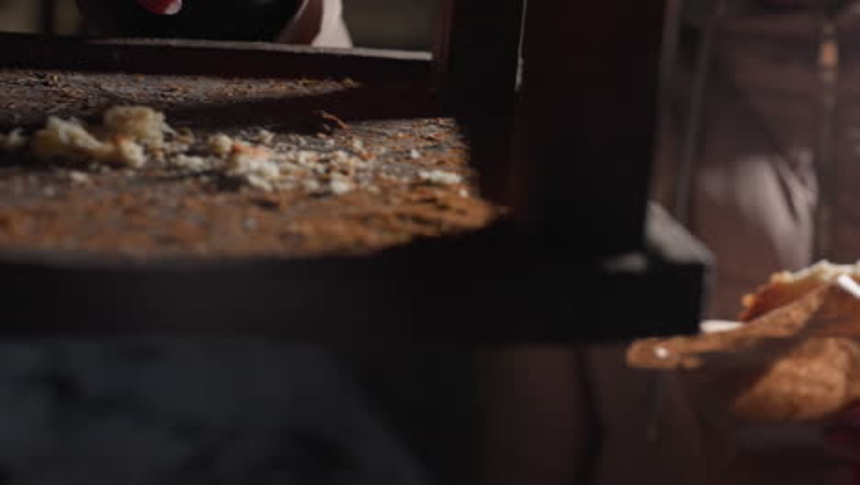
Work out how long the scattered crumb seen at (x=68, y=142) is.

2.4 centimetres.

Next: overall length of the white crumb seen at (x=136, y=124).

2.0 centimetres.

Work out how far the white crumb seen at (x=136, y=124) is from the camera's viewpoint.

44.8 centimetres.

